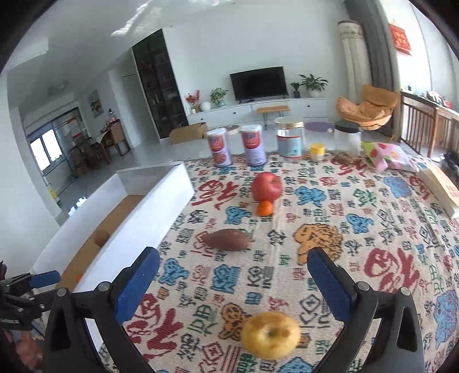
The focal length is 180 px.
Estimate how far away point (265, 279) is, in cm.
24.5
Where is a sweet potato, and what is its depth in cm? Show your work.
Pixel: (230, 240)
Opposite edges: (226, 228), (226, 250)
Apparent size = 250 - 228 = 22 px
Real size ~ 3.8 cm
Distance = focal length * real size / apparent size = 180 * 3.8 / 22 = 31.1 cm
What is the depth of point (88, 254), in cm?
35.5
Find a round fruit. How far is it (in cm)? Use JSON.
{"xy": [270, 336], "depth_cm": 14.0}
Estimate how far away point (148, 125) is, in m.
4.007
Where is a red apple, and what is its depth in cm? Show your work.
Pixel: (266, 185)
Opposite edges: (251, 186), (282, 186)
Apparent size = 282 - 251 = 31 px
Real size ~ 6.6 cm
Distance = focal length * real size / apparent size = 180 * 6.6 / 31 = 38.3 cm
